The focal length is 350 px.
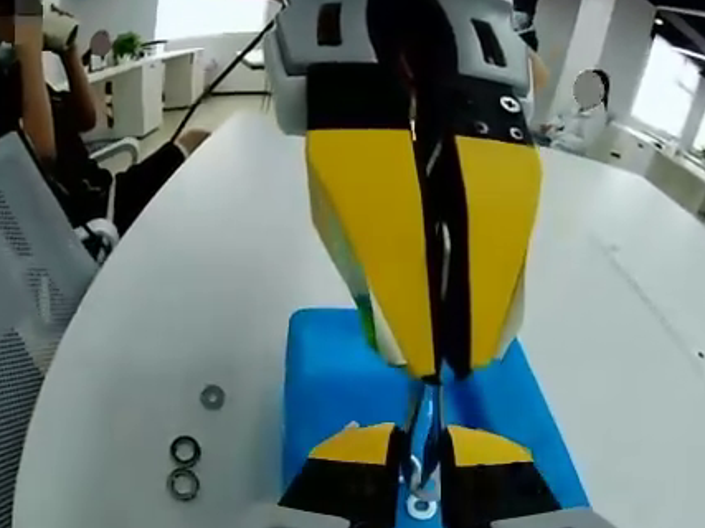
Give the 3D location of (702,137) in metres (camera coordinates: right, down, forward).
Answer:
(5.255, -2.097, 3.069)

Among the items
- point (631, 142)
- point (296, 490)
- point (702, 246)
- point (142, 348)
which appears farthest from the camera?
point (631, 142)

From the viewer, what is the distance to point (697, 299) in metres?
0.30

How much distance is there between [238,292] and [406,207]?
219 millimetres

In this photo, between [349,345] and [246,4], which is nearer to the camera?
[349,345]

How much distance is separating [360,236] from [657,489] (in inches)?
10.03

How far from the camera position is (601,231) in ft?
1.37

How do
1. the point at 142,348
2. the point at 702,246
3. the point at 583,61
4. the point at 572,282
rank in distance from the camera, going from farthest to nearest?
the point at 583,61 > the point at 702,246 > the point at 572,282 > the point at 142,348

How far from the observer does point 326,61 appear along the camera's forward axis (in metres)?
0.08

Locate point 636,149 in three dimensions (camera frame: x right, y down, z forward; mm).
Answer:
(2502, -1093, 2264)

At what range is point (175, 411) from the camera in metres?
0.18

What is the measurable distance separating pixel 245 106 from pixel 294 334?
419.3cm

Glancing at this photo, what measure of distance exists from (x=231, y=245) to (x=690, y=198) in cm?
340.4

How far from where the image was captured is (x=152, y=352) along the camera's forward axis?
8.21 inches

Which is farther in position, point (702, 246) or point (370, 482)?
point (702, 246)

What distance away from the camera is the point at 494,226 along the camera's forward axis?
0.238ft

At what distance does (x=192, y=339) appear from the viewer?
8.76 inches

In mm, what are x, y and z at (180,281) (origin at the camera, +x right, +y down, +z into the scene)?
(-145, 13, 267)

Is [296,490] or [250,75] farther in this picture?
[250,75]

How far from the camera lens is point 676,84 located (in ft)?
9.57

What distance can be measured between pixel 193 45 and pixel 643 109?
6.17 metres

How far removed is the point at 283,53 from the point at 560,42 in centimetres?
506.5

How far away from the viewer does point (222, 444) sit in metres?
0.17
